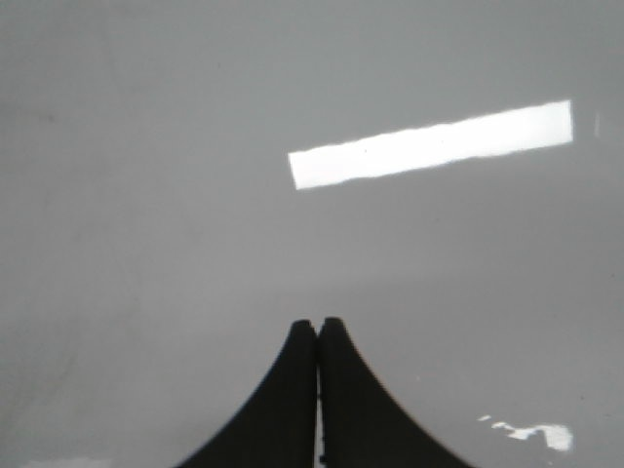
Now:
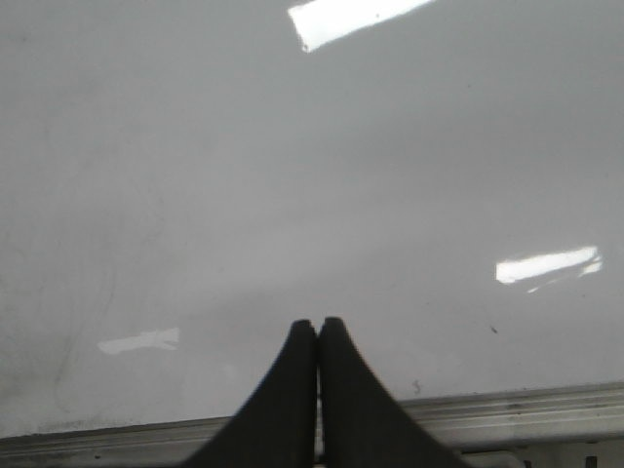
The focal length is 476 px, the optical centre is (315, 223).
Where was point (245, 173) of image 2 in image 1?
[230, 268]
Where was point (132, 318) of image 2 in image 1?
[83, 396]
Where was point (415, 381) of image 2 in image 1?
out of view
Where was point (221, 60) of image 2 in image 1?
[229, 169]
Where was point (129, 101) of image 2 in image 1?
[138, 190]
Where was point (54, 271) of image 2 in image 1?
[18, 336]
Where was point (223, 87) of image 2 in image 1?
[226, 191]
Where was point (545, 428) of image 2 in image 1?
out of view
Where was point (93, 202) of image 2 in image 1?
[78, 274]
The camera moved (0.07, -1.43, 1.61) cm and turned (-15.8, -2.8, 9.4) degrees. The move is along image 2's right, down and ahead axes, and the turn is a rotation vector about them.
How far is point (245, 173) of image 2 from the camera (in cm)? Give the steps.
In image 1: (230, 268)
Lens distortion: small
Corrected for the turn = (230, 268) rotated by (15.8, 2.8, -9.4) degrees = (251, 148)
Parallax in y = 148 - 173 = -25 px
Pixels from centre = 148 - 223 = -75 px
Depth = (focal length * move down - pixels from centre * move ahead) / parallax = (476 * (-1.43) - (-75) * 1.61) / (-25) = (-680.68 - (-120.75)) / (-25) = -559.93 / (-25) = 22.4 cm
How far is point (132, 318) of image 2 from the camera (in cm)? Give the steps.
In image 1: (83, 396)
Lens distortion: small
Corrected for the turn = (83, 396) rotated by (15.8, 2.8, -9.4) degrees = (143, 286)
Parallax in y = 286 - 318 = -32 px
Pixels from centre = 286 - 223 = 63 px
Depth = (focal length * move down - pixels from centre * move ahead) / parallax = (476 * (-1.43) - 63 * 1.61) / (-32) = (-680.68 - 101.43) / (-32) = -782.11 / (-32) = 24.4 cm
